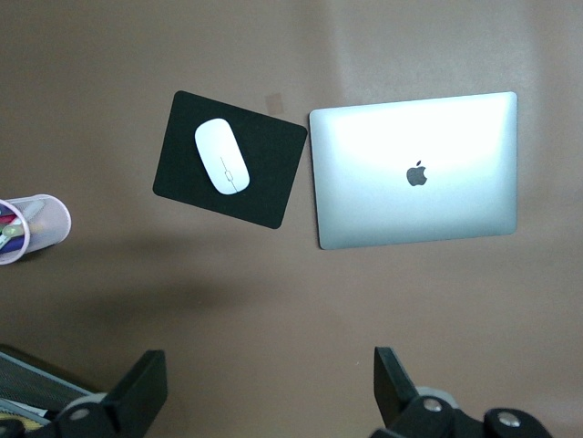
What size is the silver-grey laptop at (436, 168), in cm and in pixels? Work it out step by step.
Actual size ≈ 29.9 cm
Edge pixels: (315, 179), (515, 162)
Size in pixels = √((515 − 315)² + (179 − 162)²) = 201 px
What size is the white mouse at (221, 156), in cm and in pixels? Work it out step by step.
Actual size ≈ 11.1 cm
Edge pixels: (207, 122), (236, 193)
Size in pixels = √((236 − 207)² + (193 − 122)²) = 77 px
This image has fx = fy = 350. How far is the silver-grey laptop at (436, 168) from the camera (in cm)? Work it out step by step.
Depth = focal length × actual size ÷ size in pixels = 350 × 29.9 ÷ 201 = 52.1 cm
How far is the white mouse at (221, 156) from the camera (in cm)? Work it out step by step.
Depth = focal length × actual size ÷ size in pixels = 350 × 11.1 ÷ 77 = 50.5 cm
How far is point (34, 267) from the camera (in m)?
0.569
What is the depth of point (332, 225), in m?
0.543
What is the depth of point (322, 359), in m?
0.585
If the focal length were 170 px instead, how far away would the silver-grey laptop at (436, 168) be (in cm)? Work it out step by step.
Depth = focal length × actual size ÷ size in pixels = 170 × 29.9 ÷ 201 = 25.3 cm
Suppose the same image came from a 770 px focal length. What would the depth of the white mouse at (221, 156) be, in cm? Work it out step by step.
Depth = focal length × actual size ÷ size in pixels = 770 × 11.1 ÷ 77 = 111.0 cm
